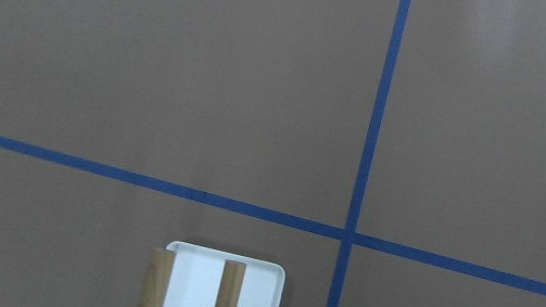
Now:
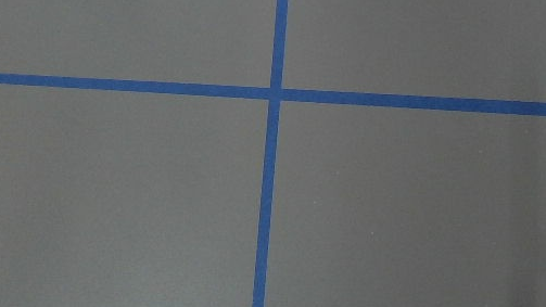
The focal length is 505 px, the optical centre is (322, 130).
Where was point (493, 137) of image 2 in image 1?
[101, 196]
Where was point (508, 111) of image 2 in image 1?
[118, 177]
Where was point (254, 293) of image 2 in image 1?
out of view
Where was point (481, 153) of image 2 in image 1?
[88, 208]
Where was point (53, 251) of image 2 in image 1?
out of view
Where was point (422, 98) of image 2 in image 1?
[56, 153]
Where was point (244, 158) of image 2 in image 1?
out of view
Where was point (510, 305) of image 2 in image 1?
out of view
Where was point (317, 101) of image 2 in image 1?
out of view
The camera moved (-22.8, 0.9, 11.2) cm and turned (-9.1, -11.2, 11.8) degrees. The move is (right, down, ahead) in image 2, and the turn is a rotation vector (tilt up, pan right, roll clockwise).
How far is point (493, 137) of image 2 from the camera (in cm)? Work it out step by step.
Same point in image 1: (101, 196)
Lens distortion: small
Without the rotation = (101, 196) rotated by (9.1, 11.2, -11.8) degrees = (221, 145)
Disparity in x = 221 - 493 = -272 px
Pixels from centre = 221 - 322 = -101 px
Depth = (focal length * move right - pixels from centre * move ahead) / disparity = (505 * (-22.8) - (-101) * 11.2) / (-272) = (-11514 - (-1131.2)) / (-272) = -10382.8 / (-272) = 38.2 cm
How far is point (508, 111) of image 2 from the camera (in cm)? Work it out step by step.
Same point in image 1: (118, 177)
Lens distortion: small
Without the rotation = (118, 177) rotated by (9.1, 11.2, -11.8) degrees = (231, 125)
Disparity in x = 231 - 508 = -277 px
Pixels from centre = 231 - 322 = -91 px
Depth = (focal length * move right - pixels from centre * move ahead) / disparity = (505 * (-22.8) - (-91) * 11.2) / (-277) = (-11514 - (-1019.2)) / (-277) = -10494.8 / (-277) = 37.9 cm
